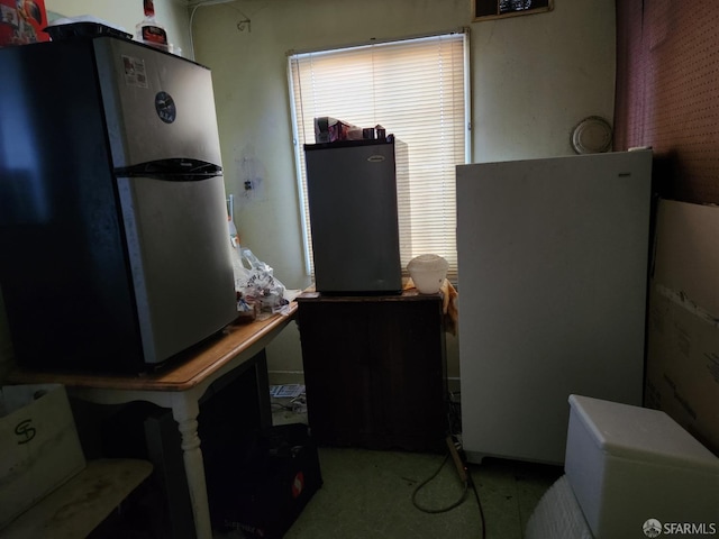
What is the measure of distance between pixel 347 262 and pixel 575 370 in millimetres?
1125

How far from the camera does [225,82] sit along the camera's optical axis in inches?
107

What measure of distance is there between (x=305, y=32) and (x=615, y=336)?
2345 millimetres

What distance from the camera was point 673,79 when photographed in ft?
5.10

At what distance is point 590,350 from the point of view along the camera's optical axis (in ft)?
5.88

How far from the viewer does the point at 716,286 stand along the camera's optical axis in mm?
1226

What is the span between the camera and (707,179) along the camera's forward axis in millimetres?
1355

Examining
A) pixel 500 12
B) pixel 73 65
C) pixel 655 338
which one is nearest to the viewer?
pixel 73 65

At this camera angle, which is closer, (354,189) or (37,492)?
(37,492)

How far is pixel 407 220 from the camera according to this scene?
2477 mm

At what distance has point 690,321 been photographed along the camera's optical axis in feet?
4.52

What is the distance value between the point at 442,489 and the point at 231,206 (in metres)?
2.10

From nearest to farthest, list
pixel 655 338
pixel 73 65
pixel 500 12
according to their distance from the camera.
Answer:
1. pixel 73 65
2. pixel 655 338
3. pixel 500 12

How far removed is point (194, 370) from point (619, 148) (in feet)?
7.43

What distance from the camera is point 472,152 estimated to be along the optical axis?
8.20 feet

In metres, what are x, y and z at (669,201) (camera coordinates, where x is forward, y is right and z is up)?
(1.56, 1.14, 0.25)

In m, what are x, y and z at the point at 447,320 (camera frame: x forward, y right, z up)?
(2.21, 0.46, -0.27)

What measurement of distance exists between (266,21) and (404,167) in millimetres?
1235

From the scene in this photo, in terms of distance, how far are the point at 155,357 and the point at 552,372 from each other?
1.57 metres

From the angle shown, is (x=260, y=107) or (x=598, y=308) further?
(x=260, y=107)

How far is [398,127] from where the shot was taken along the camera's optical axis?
256 centimetres

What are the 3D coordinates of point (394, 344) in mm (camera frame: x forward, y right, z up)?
(2098, 174, -368)

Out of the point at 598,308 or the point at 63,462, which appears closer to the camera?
the point at 63,462
